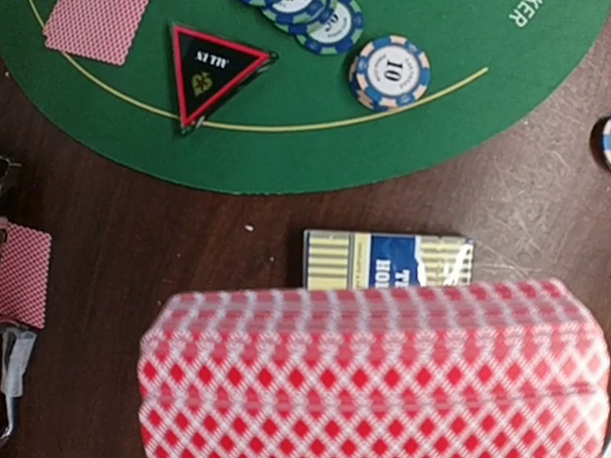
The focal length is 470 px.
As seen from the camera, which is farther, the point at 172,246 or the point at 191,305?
the point at 172,246

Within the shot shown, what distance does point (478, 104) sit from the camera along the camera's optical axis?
24.9cm

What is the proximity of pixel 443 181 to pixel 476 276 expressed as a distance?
2.33 inches

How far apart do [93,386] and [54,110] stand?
176 mm

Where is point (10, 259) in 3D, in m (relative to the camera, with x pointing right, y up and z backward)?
(-0.198, -0.020, -0.270)

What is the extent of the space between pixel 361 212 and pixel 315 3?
120mm

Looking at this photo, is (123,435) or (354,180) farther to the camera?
(123,435)

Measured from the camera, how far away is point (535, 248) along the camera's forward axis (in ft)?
0.840

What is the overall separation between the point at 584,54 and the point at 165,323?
29.3 centimetres

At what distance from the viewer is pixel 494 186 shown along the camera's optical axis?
254 millimetres

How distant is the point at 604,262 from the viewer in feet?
0.835

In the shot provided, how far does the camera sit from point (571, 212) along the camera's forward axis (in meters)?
0.253

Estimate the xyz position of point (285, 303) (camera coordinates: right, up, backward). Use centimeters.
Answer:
(-0.3, -1.0, -6.3)

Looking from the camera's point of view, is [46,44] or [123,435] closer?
[46,44]

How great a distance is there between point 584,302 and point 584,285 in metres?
0.011

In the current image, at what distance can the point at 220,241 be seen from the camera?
0.263 meters

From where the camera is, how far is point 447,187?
256mm

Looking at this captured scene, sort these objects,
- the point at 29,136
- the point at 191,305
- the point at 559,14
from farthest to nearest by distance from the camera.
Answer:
the point at 29,136, the point at 559,14, the point at 191,305

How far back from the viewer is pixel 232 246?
0.263 meters

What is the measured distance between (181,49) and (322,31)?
0.080 metres

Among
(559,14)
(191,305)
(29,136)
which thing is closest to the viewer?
(191,305)

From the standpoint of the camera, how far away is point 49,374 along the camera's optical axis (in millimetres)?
276

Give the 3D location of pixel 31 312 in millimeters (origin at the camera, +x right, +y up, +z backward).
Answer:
(-185, -54, -273)
